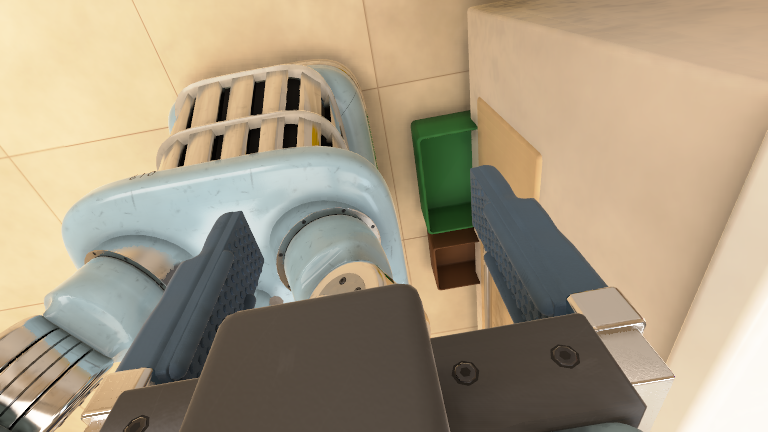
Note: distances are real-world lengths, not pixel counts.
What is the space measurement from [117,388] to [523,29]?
2.014 ft

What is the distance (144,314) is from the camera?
49.4cm

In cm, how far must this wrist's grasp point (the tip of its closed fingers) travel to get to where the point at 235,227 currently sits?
5.1

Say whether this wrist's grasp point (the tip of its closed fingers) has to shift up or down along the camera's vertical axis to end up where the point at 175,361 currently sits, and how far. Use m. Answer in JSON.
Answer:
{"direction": "down", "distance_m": 0.036}

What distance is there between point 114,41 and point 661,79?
3.447ft

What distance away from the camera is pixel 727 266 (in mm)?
246

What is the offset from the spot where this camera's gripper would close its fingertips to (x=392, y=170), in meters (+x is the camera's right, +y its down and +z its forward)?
(0.035, -0.134, 0.917)

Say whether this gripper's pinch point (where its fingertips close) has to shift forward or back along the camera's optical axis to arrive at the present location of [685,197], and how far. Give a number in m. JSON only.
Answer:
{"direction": "forward", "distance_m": 0.138}

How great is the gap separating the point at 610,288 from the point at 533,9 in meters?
0.680

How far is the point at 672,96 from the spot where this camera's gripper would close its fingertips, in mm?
291

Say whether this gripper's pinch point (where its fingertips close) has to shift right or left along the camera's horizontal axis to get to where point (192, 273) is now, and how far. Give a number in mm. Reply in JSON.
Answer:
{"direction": "left", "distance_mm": 53}

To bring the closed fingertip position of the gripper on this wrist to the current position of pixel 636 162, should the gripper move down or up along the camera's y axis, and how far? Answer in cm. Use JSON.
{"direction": "up", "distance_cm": 5.1}

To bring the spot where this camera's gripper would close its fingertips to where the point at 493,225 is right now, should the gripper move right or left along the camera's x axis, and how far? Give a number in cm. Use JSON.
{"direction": "right", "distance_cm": 4.5}

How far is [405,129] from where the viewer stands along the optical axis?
39.74 inches

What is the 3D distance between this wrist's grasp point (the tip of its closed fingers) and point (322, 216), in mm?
355

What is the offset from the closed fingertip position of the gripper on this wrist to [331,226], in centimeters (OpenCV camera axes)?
(-5.9, 1.4, 32.3)

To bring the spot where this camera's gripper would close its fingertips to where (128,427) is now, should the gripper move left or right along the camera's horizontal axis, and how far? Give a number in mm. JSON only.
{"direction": "left", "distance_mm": 37}

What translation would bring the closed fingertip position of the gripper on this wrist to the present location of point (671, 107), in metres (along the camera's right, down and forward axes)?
(0.241, -0.088, 0.136)

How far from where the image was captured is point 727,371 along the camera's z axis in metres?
0.266

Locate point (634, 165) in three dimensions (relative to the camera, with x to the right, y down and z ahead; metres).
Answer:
(0.240, -0.048, 0.351)
